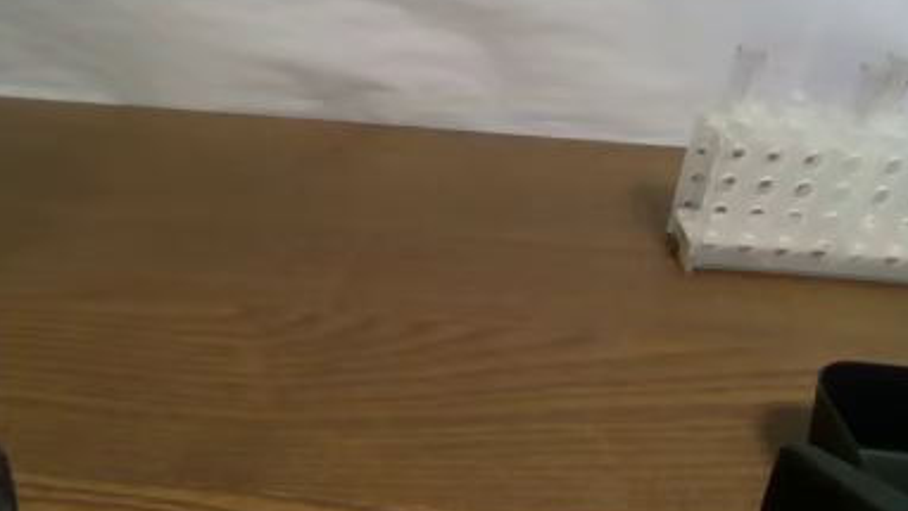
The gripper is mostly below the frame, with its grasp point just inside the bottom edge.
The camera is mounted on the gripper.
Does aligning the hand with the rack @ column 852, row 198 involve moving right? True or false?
True.

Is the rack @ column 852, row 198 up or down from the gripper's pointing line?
Move the gripper down.

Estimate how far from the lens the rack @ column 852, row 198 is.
About 43.9 cm from the camera.

